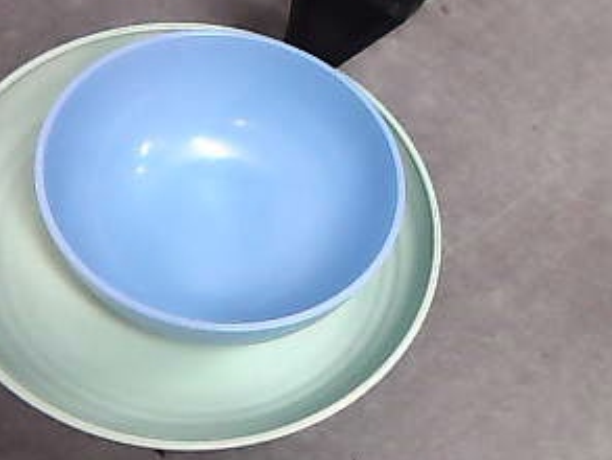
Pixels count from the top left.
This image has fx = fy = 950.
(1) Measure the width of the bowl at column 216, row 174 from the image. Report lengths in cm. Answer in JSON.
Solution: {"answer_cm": 13.3}
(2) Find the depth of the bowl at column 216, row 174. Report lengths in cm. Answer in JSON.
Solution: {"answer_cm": 39.7}
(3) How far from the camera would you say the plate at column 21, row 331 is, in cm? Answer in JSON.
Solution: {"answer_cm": 34.0}
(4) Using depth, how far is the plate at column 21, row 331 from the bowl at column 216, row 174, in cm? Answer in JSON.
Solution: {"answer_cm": 10.1}
